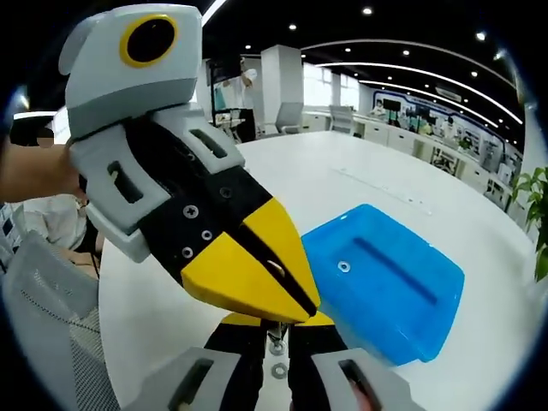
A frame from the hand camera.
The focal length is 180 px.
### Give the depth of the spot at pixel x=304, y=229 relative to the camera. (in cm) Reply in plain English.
The distance from the camera to the spot at pixel x=304, y=229 is 26.4 cm.

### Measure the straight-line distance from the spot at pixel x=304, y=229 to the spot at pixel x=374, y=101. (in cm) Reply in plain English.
The distance of the spot at pixel x=304, y=229 from the spot at pixel x=374, y=101 is about 658.4 cm.

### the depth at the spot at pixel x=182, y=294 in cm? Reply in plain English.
The spot at pixel x=182, y=294 sits 17.4 cm from the camera.

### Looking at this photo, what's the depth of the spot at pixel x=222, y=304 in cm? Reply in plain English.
The spot at pixel x=222, y=304 is at a depth of 5.9 cm.

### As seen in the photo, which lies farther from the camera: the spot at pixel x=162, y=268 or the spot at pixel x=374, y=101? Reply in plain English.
Between the spot at pixel x=162, y=268 and the spot at pixel x=374, y=101, the object deeper in the scene is the spot at pixel x=374, y=101.

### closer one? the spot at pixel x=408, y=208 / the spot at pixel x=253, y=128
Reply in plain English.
From the camera's viewpoint, the closer of the spot at pixel x=408, y=208 and the spot at pixel x=253, y=128 is the spot at pixel x=408, y=208.

